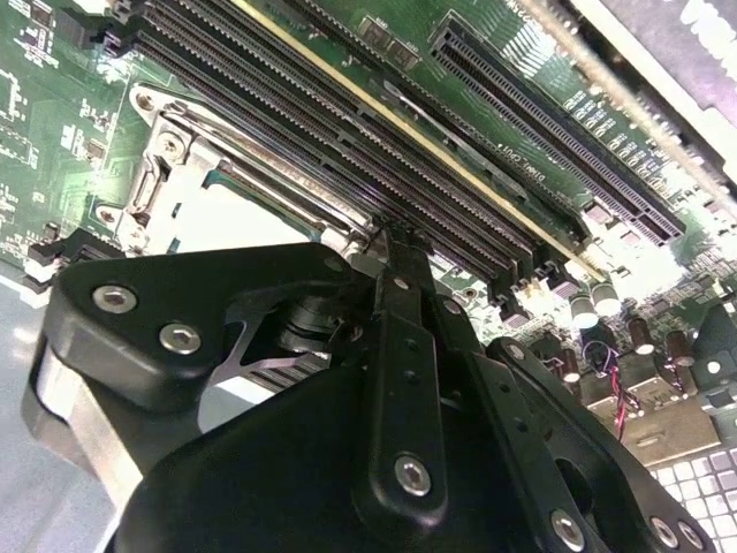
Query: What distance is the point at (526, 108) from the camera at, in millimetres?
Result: 112
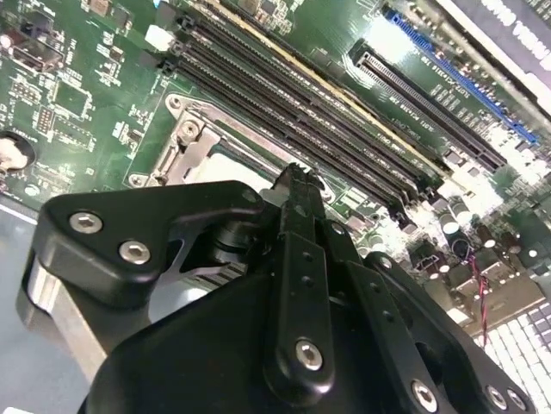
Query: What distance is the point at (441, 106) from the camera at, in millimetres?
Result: 154
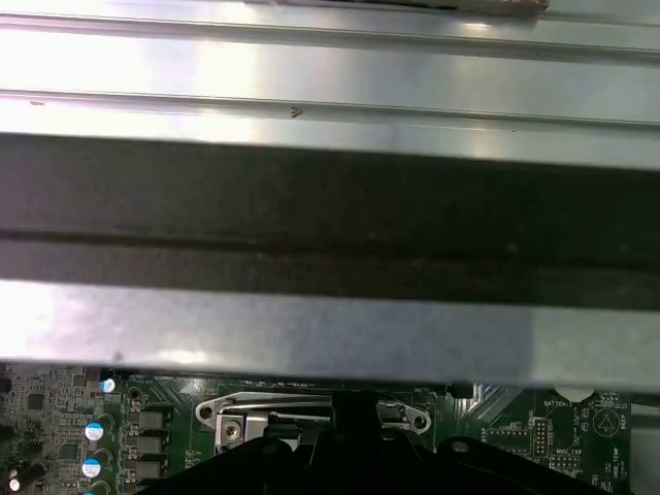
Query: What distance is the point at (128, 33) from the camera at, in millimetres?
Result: 212
